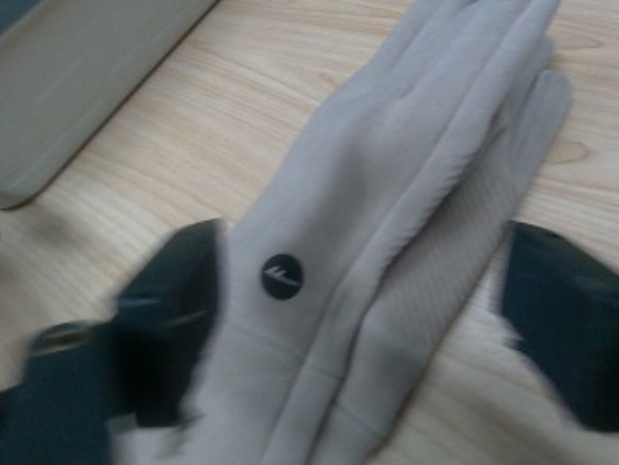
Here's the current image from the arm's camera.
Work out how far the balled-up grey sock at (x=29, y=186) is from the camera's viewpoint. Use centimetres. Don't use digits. can't see any balled-up grey sock
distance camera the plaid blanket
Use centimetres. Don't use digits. not in this picture
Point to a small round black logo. (x=281, y=277)
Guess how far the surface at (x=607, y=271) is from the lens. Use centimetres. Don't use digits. seven centimetres
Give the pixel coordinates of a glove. (x=395, y=219)
